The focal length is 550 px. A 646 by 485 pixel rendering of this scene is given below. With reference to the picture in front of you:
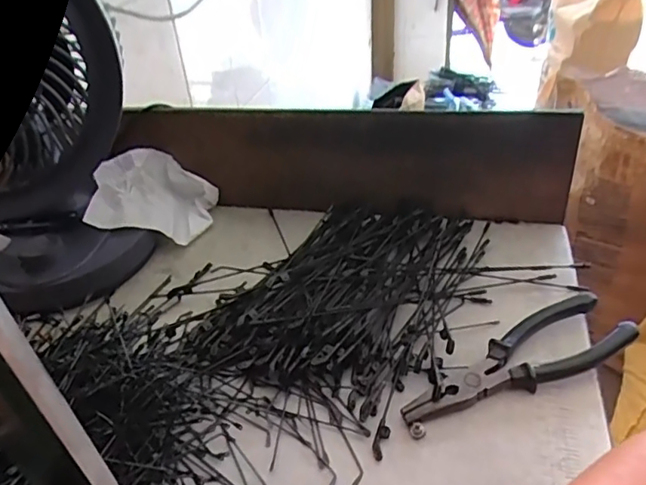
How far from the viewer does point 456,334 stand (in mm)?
428

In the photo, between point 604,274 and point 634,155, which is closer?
point 634,155

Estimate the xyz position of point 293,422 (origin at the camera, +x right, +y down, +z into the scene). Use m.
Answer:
(-0.020, 0.124, 0.376)

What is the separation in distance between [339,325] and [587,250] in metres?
0.886

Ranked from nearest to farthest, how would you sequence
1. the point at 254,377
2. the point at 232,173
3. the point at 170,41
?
1. the point at 254,377
2. the point at 232,173
3. the point at 170,41

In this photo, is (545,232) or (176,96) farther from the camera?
(176,96)

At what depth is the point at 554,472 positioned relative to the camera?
335mm

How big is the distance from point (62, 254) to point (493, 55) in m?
2.316

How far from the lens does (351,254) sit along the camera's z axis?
1.574 feet

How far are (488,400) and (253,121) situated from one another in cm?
34.0

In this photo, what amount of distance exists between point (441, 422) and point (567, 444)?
79 mm

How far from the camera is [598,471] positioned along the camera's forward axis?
0.262 meters

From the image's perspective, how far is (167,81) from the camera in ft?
3.017

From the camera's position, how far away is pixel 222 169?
23.55 inches

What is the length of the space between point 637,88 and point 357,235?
0.919 metres

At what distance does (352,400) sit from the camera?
1.257 feet

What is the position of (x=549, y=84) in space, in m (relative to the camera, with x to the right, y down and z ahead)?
(0.735, -0.510, 1.774)

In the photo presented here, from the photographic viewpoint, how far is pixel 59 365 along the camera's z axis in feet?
1.137

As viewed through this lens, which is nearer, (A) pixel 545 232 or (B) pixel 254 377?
(B) pixel 254 377

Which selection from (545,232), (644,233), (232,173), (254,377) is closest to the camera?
(254,377)

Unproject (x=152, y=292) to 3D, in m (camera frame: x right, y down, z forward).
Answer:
(-0.156, 0.046, 0.503)

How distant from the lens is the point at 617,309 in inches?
47.71

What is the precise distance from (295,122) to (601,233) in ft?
2.659
